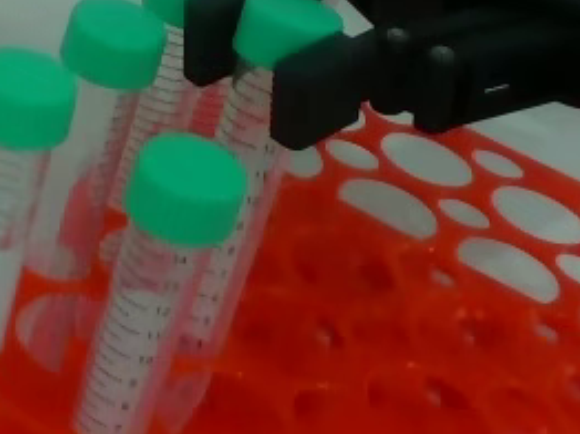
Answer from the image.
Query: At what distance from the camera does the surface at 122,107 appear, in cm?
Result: 28.4 cm
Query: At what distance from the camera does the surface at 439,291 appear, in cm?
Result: 36.2 cm
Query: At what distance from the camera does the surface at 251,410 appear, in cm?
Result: 29.3 cm
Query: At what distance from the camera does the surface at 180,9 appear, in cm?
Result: 30.0 cm
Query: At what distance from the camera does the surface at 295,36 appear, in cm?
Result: 27.5 cm
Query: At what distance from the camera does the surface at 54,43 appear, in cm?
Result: 50.4 cm
